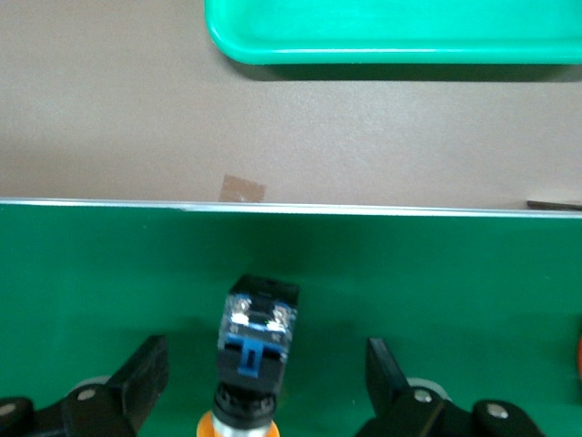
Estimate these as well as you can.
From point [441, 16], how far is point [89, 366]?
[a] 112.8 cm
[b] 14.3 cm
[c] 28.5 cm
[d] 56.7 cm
[c]
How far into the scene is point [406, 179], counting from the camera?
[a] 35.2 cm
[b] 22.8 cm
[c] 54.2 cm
[b]
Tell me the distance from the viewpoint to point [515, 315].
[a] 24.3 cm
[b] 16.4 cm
[b]
